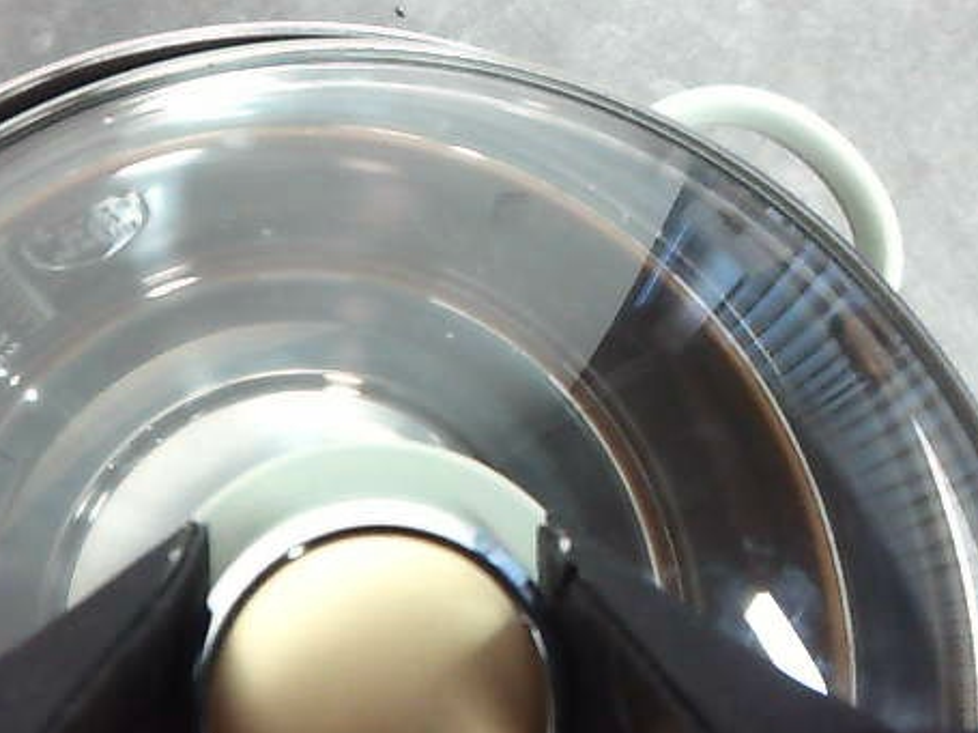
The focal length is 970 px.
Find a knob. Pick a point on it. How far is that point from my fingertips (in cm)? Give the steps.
Where the fingertips would meet: pixel (372, 553), depth ~ 13.3 cm
Knob: pixel (379, 701), depth ~ 10.4 cm
Ahead = object depth - fingertip depth = 10.4 - 13.3 = -2.9 cm
Right of the fingertips ~ 0.1 cm
Down from the fingertips ~ 1.0 cm
Distance = sqrt(ahead**2 + right**2 + down**2) = sqrt((-2.9)**2 + 0.1**2 + 1.0**2) = 3.1 cm
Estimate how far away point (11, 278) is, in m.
0.174
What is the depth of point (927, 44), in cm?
36.6
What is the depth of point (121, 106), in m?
0.166
